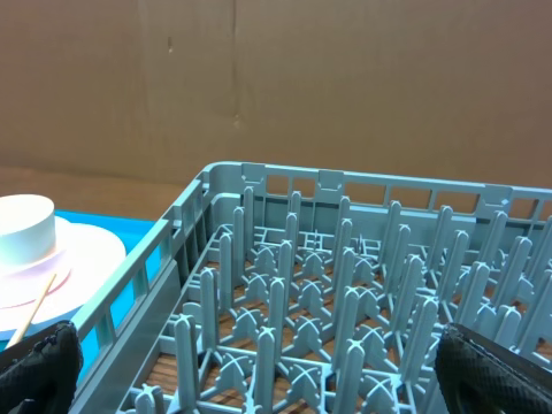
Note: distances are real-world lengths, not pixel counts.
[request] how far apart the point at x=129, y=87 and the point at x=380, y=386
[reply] 56.2 centimetres
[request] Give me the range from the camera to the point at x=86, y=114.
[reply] 62.8 centimetres
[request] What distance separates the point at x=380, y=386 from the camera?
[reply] 24.7 centimetres
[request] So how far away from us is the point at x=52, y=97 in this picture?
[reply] 62.5 centimetres
